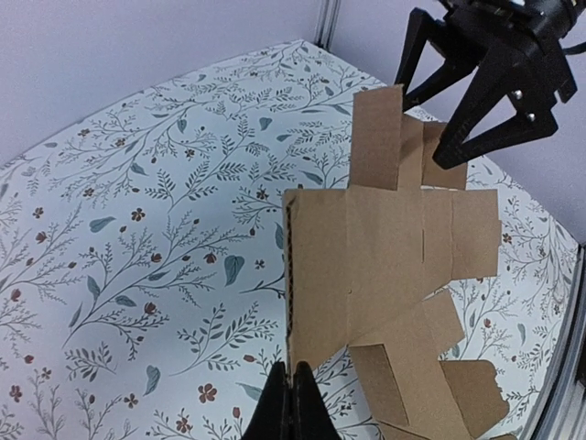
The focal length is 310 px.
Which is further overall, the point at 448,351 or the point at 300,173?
the point at 300,173

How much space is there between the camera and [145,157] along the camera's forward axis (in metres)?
0.367

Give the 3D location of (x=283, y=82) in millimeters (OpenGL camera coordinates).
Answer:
(-12, 225, -501)

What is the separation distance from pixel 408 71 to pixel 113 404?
35.6 centimetres

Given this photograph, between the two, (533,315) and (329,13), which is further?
(329,13)

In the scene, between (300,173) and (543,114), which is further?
(300,173)

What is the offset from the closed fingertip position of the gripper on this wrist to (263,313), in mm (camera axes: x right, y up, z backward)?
(-25, -38, -183)

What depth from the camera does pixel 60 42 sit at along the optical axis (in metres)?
0.297

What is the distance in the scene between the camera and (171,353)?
24.1cm

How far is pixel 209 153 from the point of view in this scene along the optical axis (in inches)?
15.09

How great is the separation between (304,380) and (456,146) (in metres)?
0.143

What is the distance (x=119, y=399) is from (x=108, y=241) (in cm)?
16.2

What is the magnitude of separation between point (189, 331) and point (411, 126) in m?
0.258

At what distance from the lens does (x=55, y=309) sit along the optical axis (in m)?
0.241

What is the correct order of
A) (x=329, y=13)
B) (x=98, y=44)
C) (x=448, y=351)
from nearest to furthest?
(x=448, y=351)
(x=98, y=44)
(x=329, y=13)

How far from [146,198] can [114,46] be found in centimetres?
25.0

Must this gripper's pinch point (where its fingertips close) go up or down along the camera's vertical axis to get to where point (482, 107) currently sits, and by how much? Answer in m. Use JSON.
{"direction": "up", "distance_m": 0.107}

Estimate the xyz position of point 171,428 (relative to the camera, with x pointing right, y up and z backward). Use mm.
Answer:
(-98, -175, -203)

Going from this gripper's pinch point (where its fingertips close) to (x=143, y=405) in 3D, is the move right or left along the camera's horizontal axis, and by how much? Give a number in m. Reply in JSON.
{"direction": "left", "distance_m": 0.125}

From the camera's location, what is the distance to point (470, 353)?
0.269 meters

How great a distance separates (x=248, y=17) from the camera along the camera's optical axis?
0.497m

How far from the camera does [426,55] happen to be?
0.508 m

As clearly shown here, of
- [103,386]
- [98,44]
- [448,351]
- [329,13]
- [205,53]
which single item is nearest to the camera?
[103,386]

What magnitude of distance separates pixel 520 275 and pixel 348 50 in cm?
57.6

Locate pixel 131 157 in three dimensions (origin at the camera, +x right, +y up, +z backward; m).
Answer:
(-0.207, 0.075, -0.365)

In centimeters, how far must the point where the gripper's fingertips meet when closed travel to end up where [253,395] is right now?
17.3

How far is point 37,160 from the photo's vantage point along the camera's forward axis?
343 millimetres
